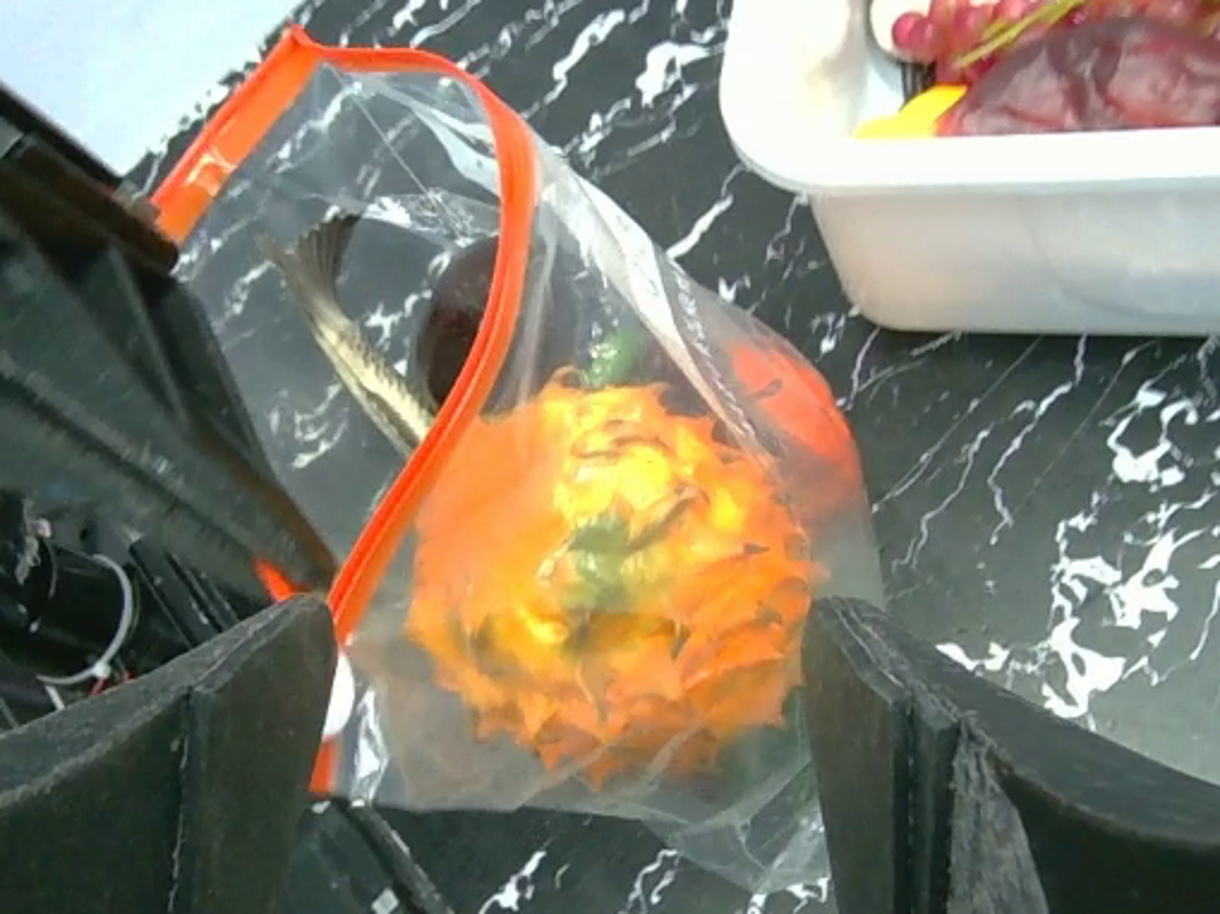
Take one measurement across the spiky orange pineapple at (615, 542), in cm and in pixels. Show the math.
True span ≈ 9.2 cm
Edge pixels: (596, 783), (629, 386)
Span in pixels = sqrt((629 - 596)^2 + (783 - 386)^2) = 398 px
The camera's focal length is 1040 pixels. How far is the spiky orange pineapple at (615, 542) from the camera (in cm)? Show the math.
Distance from the camera = focal length * true span / span in pixels = 1040 * 9.2 / 398 = 24.0 cm
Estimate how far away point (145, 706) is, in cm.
9.7
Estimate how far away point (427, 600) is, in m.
0.204
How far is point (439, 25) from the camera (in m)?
0.617
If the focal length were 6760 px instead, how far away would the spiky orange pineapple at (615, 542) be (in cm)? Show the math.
Distance from the camera = focal length * true span / span in pixels = 6760 * 9.2 / 398 = 156.3 cm
